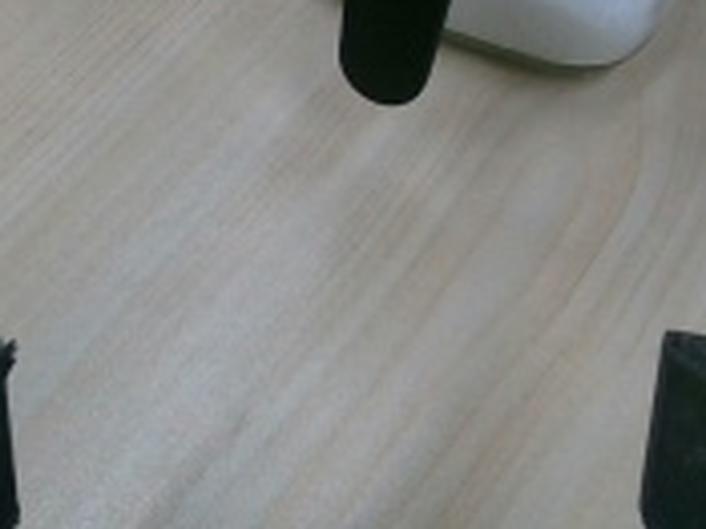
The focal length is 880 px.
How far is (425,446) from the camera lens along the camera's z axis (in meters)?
0.136

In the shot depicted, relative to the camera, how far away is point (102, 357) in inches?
5.52

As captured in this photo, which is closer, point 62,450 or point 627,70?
point 62,450

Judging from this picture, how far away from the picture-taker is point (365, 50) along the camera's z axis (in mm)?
140

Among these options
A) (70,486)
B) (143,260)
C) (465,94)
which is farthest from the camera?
(465,94)

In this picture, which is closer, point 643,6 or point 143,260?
point 143,260

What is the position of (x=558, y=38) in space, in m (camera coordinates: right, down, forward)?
(0.039, -0.043, 0.177)

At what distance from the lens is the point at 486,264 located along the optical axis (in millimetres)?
156

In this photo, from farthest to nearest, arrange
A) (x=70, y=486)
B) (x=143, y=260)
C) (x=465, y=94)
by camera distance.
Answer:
(x=465, y=94) → (x=143, y=260) → (x=70, y=486)

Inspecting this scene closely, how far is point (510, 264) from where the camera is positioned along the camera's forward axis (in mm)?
156

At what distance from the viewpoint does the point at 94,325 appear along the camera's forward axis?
14.3cm

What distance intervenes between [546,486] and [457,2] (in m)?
0.096

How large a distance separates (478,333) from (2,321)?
3.14 inches

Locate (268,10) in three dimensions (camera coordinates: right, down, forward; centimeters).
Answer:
(-1.8, -5.3, 18.6)

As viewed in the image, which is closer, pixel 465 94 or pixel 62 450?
pixel 62 450

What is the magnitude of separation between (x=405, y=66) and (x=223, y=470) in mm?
69

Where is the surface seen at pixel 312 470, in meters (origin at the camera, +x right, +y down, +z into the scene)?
(-0.006, 0.032, 0.133)

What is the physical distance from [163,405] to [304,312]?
0.093 ft

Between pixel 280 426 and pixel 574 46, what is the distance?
0.313 ft

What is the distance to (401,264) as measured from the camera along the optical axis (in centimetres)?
15.4

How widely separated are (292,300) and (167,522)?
43 mm

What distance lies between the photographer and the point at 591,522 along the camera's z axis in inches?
5.18

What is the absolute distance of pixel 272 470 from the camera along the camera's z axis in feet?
0.434
